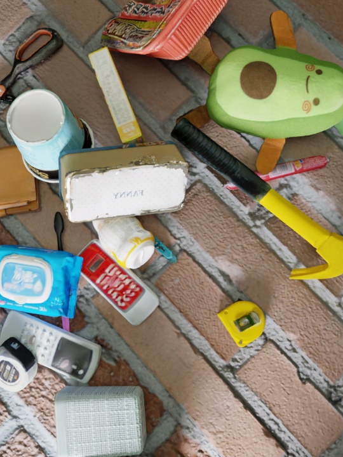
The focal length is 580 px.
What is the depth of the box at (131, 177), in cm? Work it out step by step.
Edge pixels: (59, 187), (188, 172)
True span ≈ 17.6 cm
Apparent span = √((188 − 59)² + (187 − 172)²) = 130 px
Distance from the camera = focal length × true span / apparent span = 580 × 17.6 / 130 = 78.5 cm
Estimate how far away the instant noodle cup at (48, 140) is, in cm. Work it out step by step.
Edge pixels: (28, 89), (88, 148)
True span ≈ 11.5 cm
Apparent span = √((88 − 28)² + (148 − 89)²) = 84 px
Distance from the camera = focal length × true span / apparent span = 580 × 11.5 / 84 = 79.4 cm
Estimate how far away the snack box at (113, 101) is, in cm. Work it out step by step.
Edge pixels: (97, 49), (134, 142)
True span ≈ 14.3 cm
Apparent span = √((134 − 97)² + (142 − 49)²) = 100 px
Distance from the camera = focal length × true span / apparent span = 580 × 14.3 / 100 = 82.9 cm
